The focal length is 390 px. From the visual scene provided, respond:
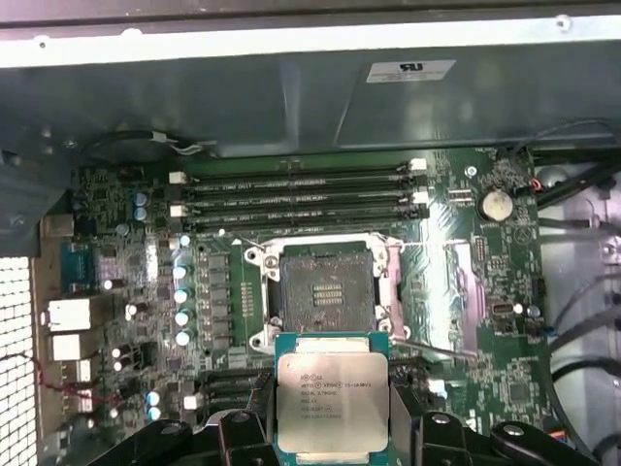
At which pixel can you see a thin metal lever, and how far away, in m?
(431, 347), 0.250 m

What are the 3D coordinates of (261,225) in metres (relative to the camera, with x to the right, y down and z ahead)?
(-0.031, -0.008, 0.248)

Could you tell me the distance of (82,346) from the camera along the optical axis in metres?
0.221

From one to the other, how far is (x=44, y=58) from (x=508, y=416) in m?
0.300

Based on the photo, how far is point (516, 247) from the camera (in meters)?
0.254

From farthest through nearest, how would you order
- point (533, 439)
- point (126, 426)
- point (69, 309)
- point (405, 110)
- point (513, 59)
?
point (126, 426) → point (69, 309) → point (405, 110) → point (513, 59) → point (533, 439)

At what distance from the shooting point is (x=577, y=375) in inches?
10.45

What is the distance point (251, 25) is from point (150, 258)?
18.4cm

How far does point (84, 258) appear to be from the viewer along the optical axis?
243 millimetres

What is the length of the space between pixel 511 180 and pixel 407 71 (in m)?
0.152

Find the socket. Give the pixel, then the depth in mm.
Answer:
(320,290), 245 mm

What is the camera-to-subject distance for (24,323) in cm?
20.2

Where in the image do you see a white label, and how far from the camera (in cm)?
(410,71), 14.3 cm

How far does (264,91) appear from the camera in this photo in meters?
0.156

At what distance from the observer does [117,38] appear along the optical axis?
10.0 cm

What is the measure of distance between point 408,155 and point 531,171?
0.085m

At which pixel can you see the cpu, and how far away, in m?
[333,404], 0.147 m

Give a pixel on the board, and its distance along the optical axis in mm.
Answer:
(126, 263), 247 mm

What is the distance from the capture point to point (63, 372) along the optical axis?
22.7 centimetres

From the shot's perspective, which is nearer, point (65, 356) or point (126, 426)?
point (65, 356)

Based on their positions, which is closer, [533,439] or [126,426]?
[533,439]

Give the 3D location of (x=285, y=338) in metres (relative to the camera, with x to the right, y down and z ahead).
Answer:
(-0.009, 0.040, 0.152)
